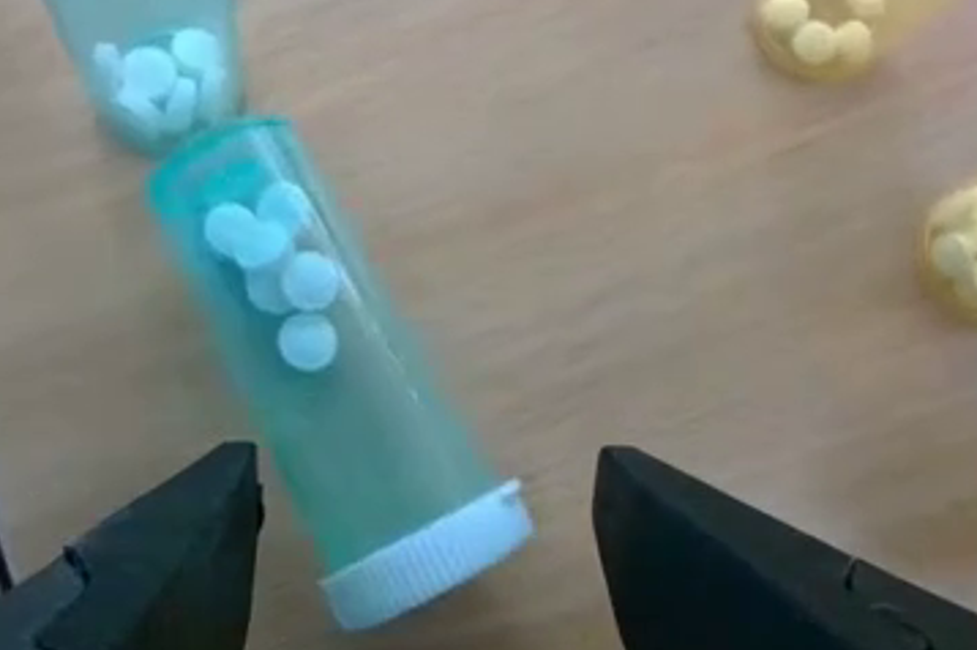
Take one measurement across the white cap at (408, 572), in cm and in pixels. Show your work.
Actual size: about 2.5 cm
Endpoints: (333, 612), (527, 510)
Apparent size = sqrt((527 - 333)^2 + (612 - 510)^2) = 219 px
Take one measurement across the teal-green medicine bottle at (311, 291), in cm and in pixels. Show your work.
Actual size: about 6.3 cm
Endpoints: (237, 125), (445, 591)
Apparent size = sqrt((445 - 237)^2 + (591 - 125)^2) = 510 px
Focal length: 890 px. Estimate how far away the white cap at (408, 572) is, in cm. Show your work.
Depth = focal length * actual size / apparent size = 890 * 2.5 / 219 = 10.2 cm
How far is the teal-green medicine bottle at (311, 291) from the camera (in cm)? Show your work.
Depth = focal length * actual size / apparent size = 890 * 6.3 / 510 = 11.0 cm
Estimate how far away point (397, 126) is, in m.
0.133
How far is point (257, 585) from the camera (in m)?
0.119
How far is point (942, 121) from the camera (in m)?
0.139
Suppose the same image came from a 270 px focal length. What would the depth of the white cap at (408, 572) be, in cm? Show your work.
Depth = focal length * actual size / apparent size = 270 * 2.5 / 219 = 3.1 cm
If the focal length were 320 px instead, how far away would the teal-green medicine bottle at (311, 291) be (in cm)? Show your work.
Depth = focal length * actual size / apparent size = 320 * 6.3 / 510 = 4.0 cm
